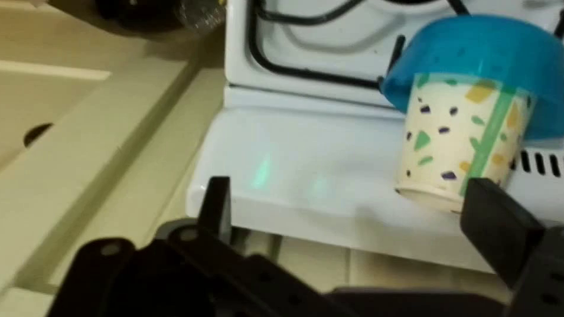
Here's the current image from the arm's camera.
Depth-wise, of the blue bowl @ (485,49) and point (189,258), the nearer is point (189,258).
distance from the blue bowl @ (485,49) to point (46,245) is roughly 34 centimetres
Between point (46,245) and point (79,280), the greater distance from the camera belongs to point (46,245).
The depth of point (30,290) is 30 centimetres.
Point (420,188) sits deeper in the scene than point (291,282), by 18 centimetres.
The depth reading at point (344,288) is 10 centimetres.
